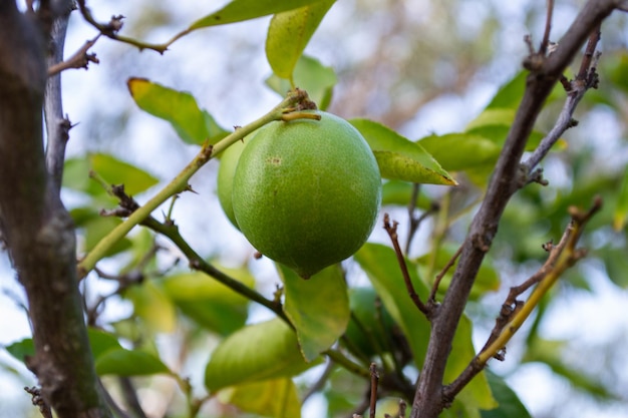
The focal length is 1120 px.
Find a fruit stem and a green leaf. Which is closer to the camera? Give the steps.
Fruit stem: at (188, 172), depth ~ 43.9 cm
Green leaf: at (397, 294), depth ~ 57.2 cm
Compare the depths: 43.9 < 57.2
Closer to the camera: fruit stem
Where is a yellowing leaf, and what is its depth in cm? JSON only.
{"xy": [176, 111], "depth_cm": 57.7}
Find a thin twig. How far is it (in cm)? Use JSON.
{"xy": [521, 308], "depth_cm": 45.0}
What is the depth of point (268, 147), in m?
0.451
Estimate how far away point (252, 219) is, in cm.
45.7
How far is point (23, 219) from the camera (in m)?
0.347
